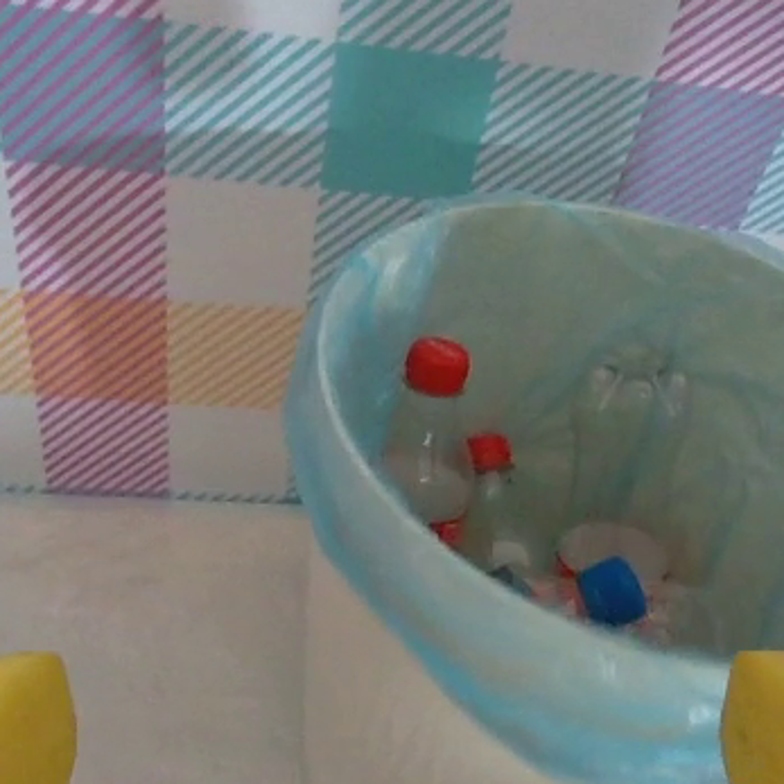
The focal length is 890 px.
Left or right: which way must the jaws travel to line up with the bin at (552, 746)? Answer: right
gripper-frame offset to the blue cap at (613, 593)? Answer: 10.4 cm right, 20.6 cm down, 25.8 cm forward
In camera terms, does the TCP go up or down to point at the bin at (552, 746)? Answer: down
